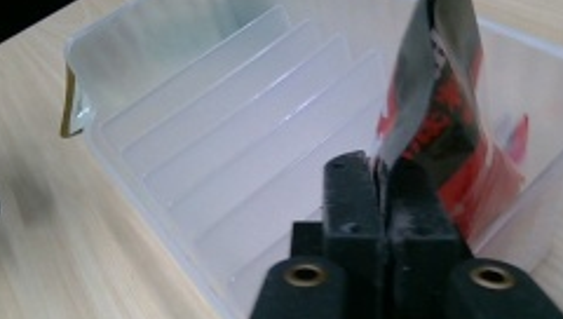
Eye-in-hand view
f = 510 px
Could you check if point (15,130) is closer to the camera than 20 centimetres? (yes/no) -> no
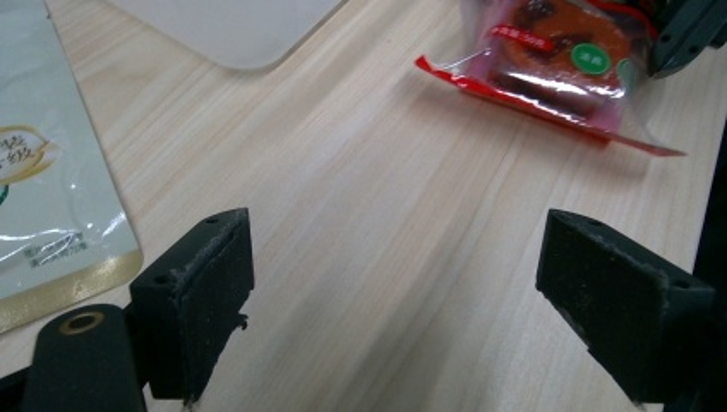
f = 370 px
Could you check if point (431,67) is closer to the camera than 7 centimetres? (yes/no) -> no
